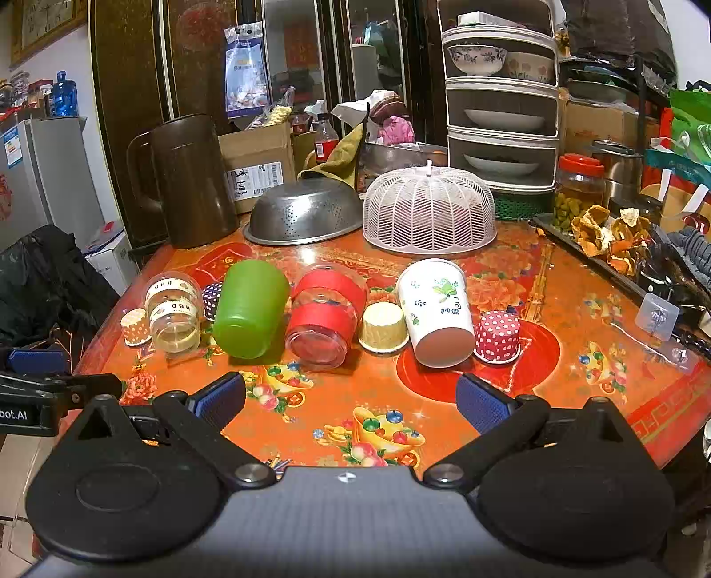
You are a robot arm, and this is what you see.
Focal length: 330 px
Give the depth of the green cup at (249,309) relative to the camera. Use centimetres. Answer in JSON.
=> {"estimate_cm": 29.2}
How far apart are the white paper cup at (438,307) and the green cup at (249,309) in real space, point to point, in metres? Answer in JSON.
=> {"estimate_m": 0.166}
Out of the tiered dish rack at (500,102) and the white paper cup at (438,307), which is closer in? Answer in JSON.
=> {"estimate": "white paper cup"}
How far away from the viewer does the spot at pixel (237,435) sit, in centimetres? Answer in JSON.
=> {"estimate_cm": 24.1}
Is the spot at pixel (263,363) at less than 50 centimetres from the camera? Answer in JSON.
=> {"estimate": true}
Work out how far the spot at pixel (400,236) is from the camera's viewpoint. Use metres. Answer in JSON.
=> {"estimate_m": 0.465}
